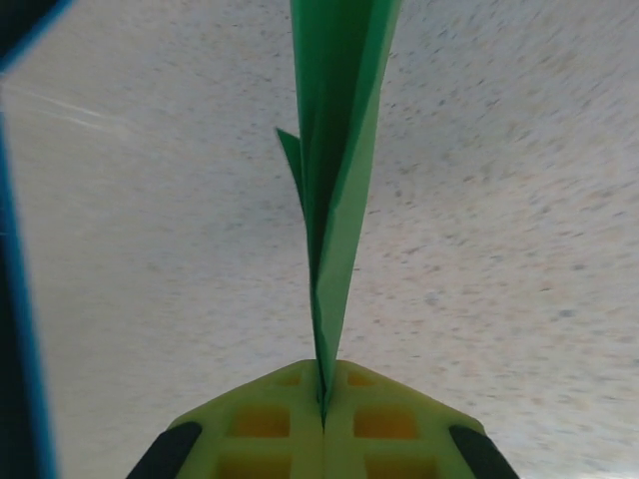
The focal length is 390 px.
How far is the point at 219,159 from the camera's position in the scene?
330 millimetres

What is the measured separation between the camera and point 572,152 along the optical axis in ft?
0.694

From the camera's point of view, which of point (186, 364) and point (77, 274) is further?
point (77, 274)

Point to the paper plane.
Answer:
(334, 149)

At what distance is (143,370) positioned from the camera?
0.369 metres

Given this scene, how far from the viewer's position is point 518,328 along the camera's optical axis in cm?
22.2

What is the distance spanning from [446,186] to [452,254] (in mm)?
43

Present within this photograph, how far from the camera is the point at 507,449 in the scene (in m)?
0.223

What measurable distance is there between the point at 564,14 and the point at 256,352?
0.300 meters

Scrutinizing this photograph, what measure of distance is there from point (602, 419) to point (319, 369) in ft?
0.672

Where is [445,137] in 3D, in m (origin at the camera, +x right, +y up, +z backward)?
(0.079, 0.064, -0.244)

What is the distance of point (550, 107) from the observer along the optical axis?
217 mm

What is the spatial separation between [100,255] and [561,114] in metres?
0.419

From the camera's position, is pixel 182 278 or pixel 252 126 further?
pixel 182 278

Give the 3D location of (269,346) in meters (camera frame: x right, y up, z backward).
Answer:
(-0.039, -0.084, -0.302)

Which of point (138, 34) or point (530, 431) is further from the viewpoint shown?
point (138, 34)

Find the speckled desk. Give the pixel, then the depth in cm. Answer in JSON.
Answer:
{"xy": [498, 200], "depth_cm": 22.8}

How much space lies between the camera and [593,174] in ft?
0.679

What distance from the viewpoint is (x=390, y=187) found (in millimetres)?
260
